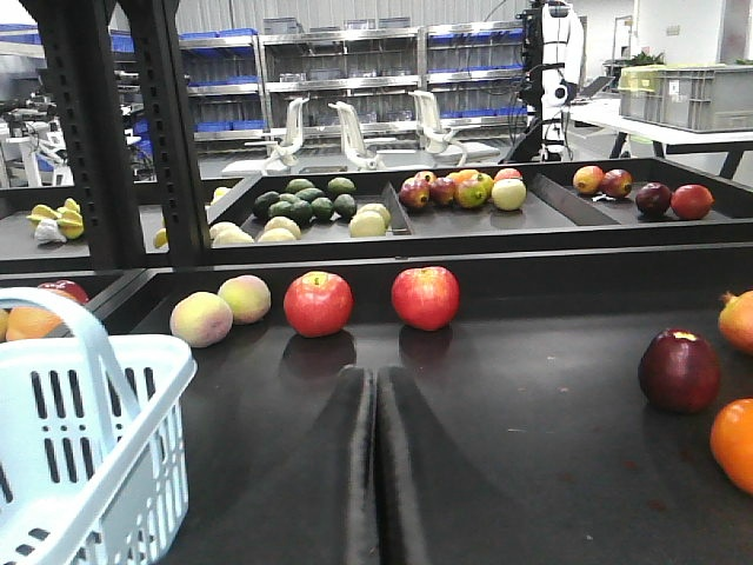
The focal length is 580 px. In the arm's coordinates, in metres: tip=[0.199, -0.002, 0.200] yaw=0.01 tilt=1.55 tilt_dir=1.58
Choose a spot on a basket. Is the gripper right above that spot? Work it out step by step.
Basket: pixel (95, 489)
Where the gripper would land: below the image
Gap right in the image ≈ -0.153 m
Gap up in the image ≈ 0.152 m
Image right, in the arm's axes = (cos(yaw), sin(yaw)) = (cos(0.01), sin(0.01)) = (1.000, 0.010)
Image up, in the arm's axes = (-sin(yaw), cos(yaw)) = (-0.010, 1.000)
Move = gap right × image right + gap up × image up = -0.153 × (1.000, 0.010) + 0.152 × (-0.010, 1.000) = (-0.155, 0.150) m
Goal = tip + move = (0.199, -0.002) + (-0.155, 0.150) = (0.044, 0.148) m
Length of the move = √((-0.155)² + 0.150²) = 0.216 m
Lined up (within 0.02 m)? 0.216 ≥ 0.02, so no
